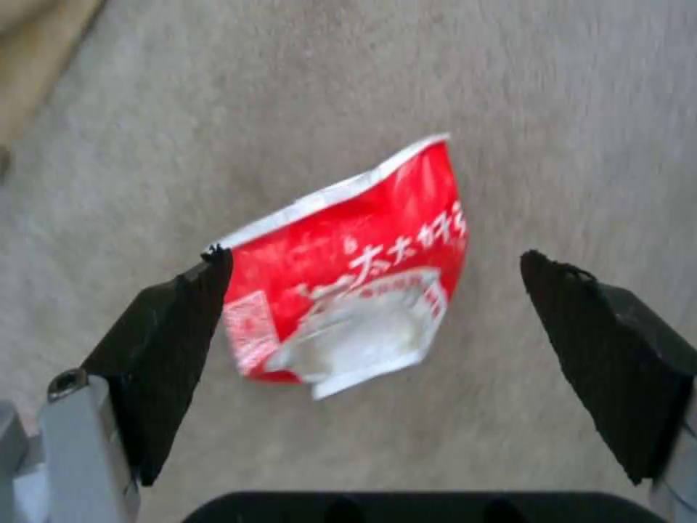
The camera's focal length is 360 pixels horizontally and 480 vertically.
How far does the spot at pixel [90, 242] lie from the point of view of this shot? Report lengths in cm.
23.0cm

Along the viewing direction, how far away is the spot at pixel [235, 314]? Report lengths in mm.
208mm

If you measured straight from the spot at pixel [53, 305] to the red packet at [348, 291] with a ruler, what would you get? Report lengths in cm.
19.3cm

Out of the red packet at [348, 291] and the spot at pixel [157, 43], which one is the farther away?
the spot at pixel [157, 43]

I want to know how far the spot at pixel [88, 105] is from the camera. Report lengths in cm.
23.7cm

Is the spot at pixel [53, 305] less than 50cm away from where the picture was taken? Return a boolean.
true

